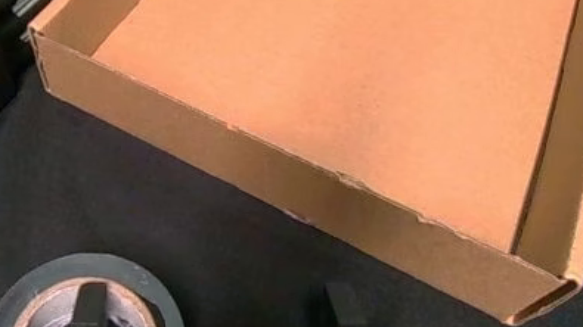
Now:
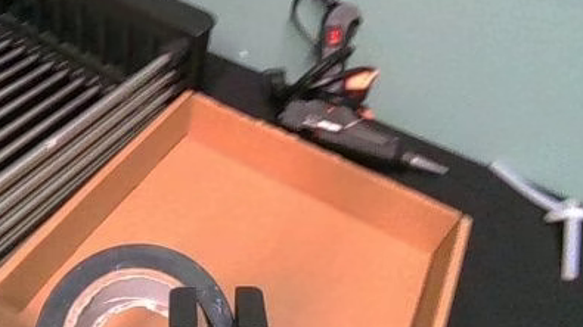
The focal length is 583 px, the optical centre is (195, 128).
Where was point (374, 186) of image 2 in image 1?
out of view
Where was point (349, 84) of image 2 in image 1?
out of view
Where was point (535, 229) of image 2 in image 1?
out of view
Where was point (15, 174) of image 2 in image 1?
out of view
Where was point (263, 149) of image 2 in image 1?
out of view
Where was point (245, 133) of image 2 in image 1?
out of view
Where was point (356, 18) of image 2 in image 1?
out of view
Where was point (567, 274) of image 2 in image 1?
out of view
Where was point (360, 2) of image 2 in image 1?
out of view
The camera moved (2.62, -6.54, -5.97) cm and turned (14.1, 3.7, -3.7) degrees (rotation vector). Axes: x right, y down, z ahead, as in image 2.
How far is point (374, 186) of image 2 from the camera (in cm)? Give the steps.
In image 1: out of view, so can't triangulate
Depth by eye ≈ 37.2 cm
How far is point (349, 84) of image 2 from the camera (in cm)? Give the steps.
In image 1: out of view, so can't triangulate
Depth by eye ≈ 42.3 cm
